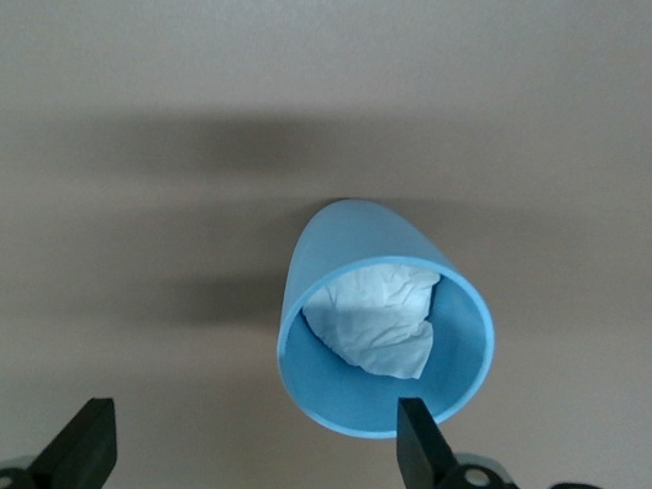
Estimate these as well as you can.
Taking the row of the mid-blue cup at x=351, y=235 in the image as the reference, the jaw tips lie below it.
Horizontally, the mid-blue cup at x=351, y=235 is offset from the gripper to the right.
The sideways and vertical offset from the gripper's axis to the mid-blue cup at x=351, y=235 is 4 centimetres to the right and 6 centimetres up.
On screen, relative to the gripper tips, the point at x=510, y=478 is lower.
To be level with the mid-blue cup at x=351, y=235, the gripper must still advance 3 centimetres.
